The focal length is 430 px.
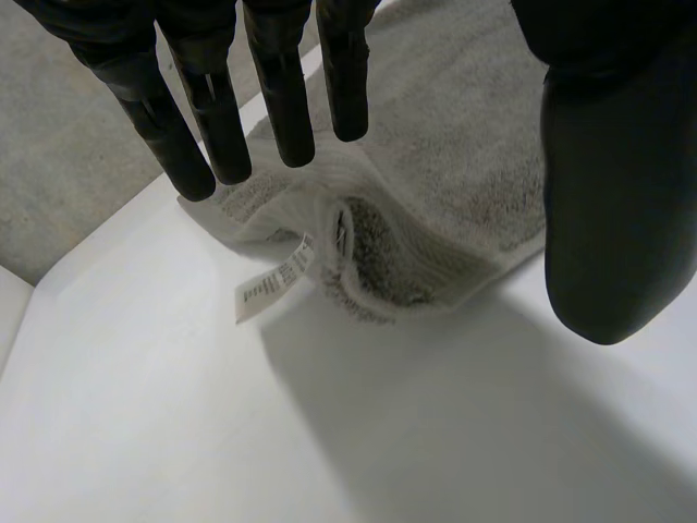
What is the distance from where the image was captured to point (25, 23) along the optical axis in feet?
1.67

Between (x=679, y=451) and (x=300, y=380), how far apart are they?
0.13m

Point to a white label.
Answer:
(267, 286)

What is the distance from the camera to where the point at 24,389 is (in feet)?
1.18

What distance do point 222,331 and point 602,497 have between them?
0.645 ft

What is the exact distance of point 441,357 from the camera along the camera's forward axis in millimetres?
158

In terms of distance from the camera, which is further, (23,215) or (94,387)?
(23,215)

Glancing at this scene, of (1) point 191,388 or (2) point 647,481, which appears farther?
(1) point 191,388

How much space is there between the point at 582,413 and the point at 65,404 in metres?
0.32

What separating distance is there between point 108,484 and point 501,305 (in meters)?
0.21

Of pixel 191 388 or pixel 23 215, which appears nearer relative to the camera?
pixel 191 388

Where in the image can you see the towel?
(468, 162)

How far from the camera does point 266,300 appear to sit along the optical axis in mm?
235

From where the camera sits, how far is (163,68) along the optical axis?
23.03 inches

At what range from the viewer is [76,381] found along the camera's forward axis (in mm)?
309

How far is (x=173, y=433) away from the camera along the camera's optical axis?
21.1 cm

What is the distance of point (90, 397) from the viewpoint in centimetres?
28.2

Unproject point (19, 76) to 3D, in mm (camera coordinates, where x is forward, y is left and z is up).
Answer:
(524, 409, 233)

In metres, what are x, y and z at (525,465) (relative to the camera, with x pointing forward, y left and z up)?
(0.121, -0.050, -0.057)
